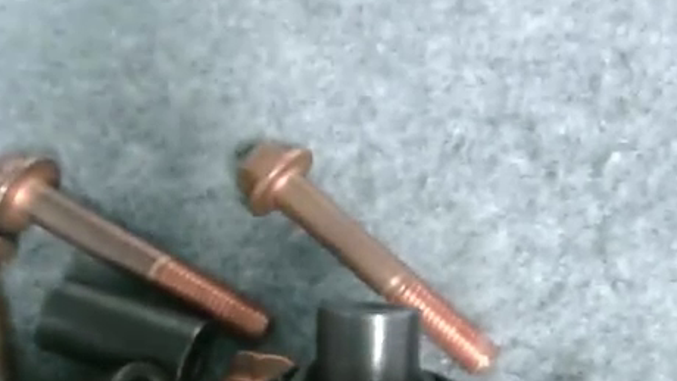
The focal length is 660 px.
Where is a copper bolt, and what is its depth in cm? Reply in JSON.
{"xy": [273, 168], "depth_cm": 15.1}
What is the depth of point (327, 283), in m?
0.158
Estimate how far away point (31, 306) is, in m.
0.155
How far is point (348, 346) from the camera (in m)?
0.115
